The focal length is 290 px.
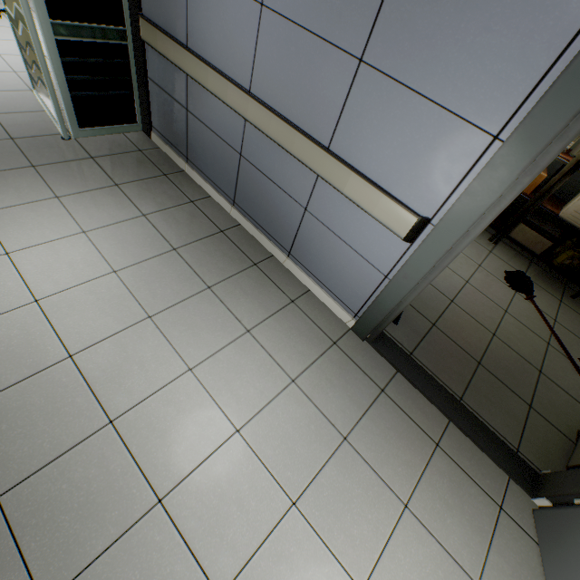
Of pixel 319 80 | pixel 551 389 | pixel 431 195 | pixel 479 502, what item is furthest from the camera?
pixel 551 389

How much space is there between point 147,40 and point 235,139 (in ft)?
4.23

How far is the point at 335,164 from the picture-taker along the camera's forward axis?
187 centimetres

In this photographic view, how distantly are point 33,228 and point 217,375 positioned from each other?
6.15 feet

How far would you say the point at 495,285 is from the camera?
3.52 meters

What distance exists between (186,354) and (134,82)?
3.06 metres

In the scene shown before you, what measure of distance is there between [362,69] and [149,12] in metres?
2.27

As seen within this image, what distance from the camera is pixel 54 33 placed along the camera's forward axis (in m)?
2.48

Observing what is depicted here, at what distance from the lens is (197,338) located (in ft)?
6.79

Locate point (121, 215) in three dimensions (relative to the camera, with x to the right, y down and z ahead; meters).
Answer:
(-1.51, -0.67, 2.60)

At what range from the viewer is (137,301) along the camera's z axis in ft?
6.97

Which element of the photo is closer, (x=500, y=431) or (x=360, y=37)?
(x=360, y=37)

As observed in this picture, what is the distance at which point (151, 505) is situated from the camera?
57.5 inches

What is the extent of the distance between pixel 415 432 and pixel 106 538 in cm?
190

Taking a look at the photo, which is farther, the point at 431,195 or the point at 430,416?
the point at 430,416

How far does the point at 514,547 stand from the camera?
1784mm

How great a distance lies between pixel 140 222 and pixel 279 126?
4.89ft

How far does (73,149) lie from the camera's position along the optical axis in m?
2.98

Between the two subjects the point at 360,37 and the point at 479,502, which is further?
the point at 479,502

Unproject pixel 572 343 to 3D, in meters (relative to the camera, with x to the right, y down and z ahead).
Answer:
(3.13, 0.59, 3.21)

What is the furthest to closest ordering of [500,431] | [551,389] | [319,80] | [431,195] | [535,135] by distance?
[551,389], [500,431], [319,80], [431,195], [535,135]

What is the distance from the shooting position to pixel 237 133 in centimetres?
245

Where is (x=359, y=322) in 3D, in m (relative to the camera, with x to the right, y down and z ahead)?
(0.57, 0.26, 2.38)
